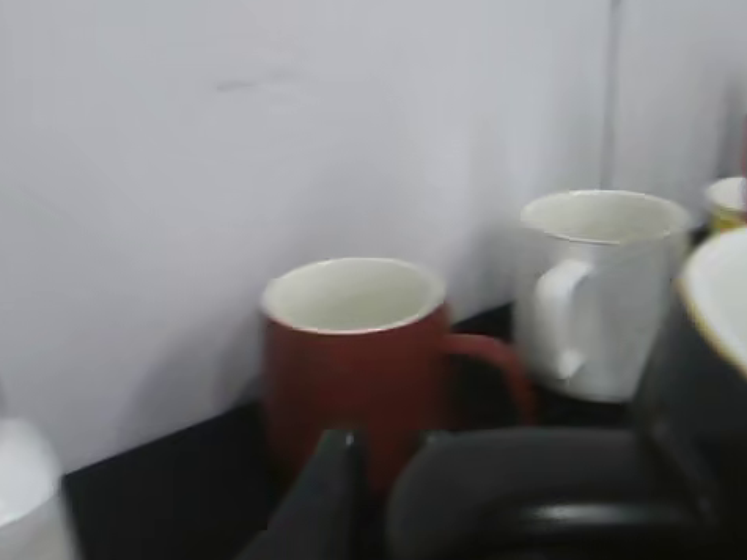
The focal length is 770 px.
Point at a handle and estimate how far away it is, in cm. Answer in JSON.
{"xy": [559, 287], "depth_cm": 37.1}
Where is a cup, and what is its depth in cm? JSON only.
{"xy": [359, 342], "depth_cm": 31.2}
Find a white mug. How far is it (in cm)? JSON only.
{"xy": [604, 252], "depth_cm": 37.0}
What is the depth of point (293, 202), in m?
0.405
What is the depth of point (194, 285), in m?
0.385
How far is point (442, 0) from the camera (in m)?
0.424
